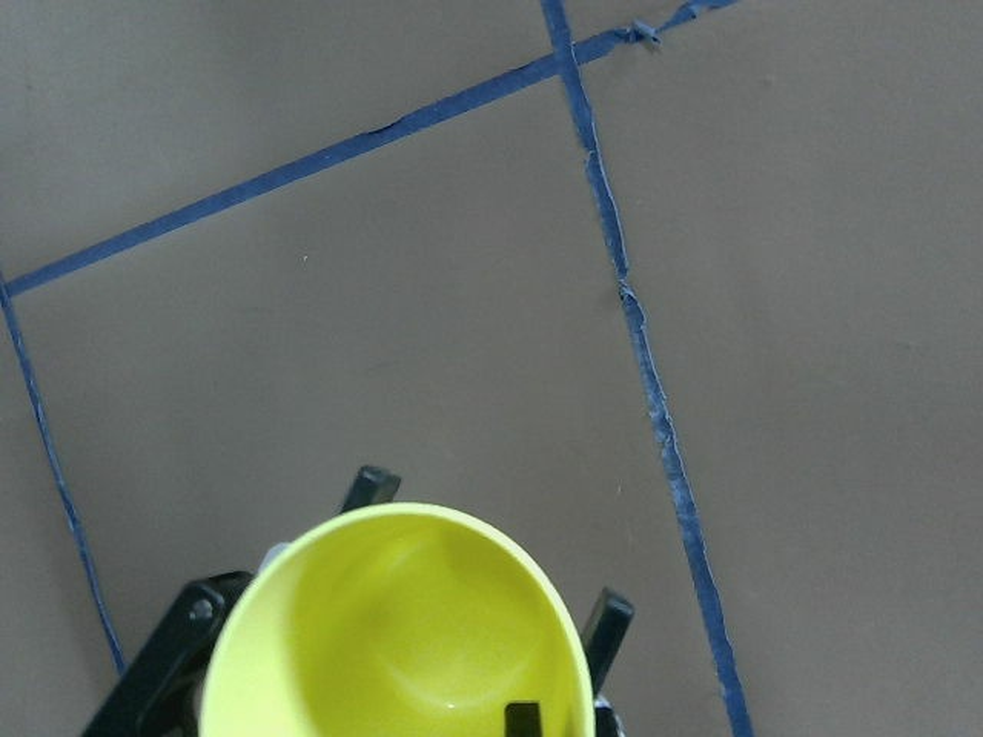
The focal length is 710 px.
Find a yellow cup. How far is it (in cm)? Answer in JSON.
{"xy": [404, 621], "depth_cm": 20.0}
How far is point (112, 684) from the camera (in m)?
0.49
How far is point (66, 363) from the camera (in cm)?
46.1
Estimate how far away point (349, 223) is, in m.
0.38
